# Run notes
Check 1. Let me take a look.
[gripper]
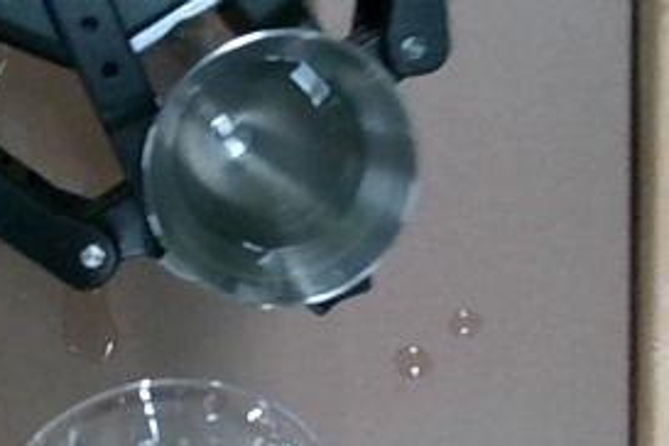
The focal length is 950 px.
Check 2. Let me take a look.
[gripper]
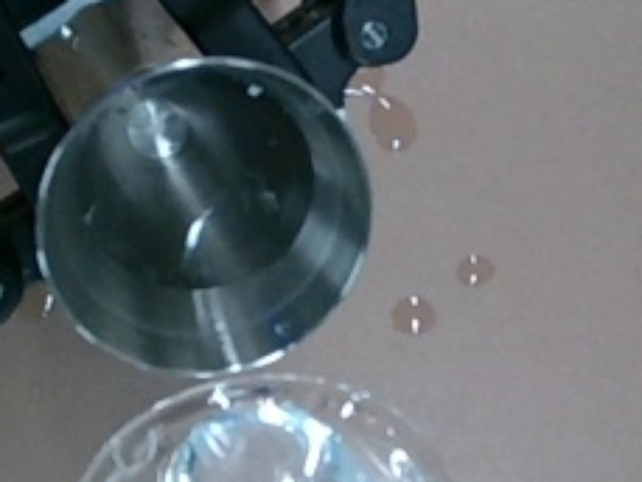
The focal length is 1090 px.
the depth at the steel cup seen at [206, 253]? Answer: It's about 154 mm away.
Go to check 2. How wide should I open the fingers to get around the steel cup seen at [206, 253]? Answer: It measures about 46 mm.
